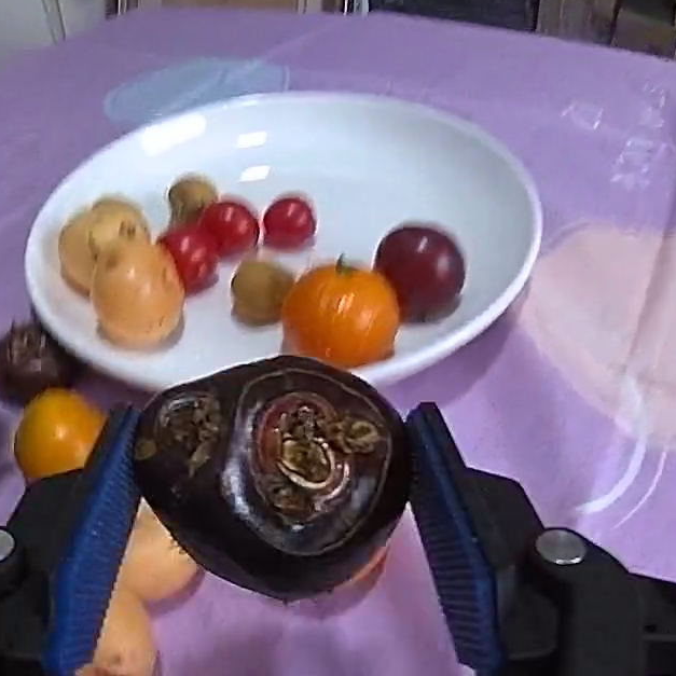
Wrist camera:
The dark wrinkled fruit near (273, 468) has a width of 5 cm.
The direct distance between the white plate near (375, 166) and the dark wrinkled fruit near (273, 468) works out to 31 cm.
